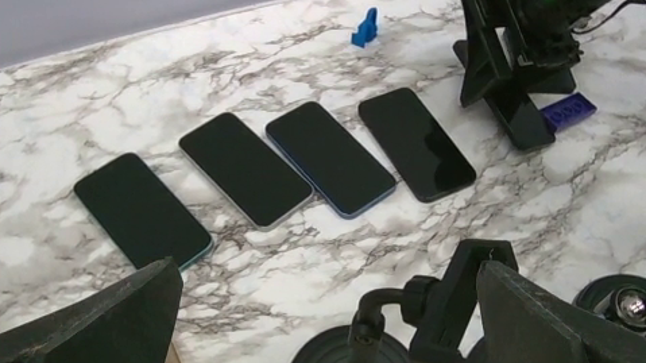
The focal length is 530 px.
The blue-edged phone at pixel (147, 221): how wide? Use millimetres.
68 mm
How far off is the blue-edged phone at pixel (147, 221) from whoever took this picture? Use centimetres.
49.6 cm
